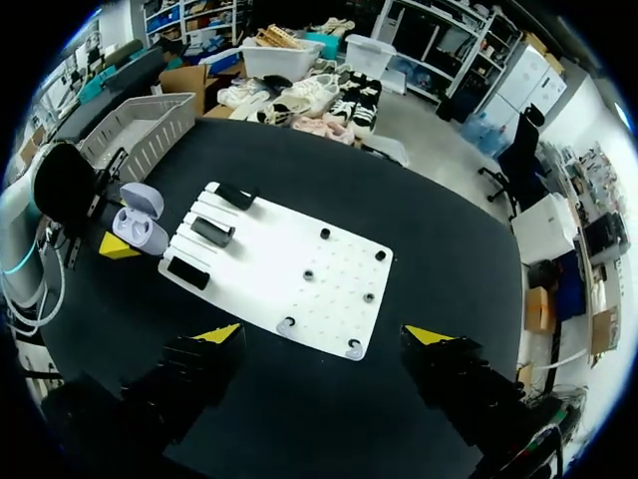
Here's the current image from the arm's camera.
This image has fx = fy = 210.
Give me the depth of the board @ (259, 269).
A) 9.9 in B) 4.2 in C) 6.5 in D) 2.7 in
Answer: A)
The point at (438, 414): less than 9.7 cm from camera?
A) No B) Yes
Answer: A)
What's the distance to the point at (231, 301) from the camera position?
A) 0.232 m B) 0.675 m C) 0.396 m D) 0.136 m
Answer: A)
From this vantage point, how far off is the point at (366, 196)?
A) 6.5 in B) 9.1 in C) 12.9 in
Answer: C)
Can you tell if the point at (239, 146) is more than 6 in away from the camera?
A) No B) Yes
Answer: B)
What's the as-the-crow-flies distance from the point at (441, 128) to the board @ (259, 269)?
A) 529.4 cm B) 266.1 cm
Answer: B)
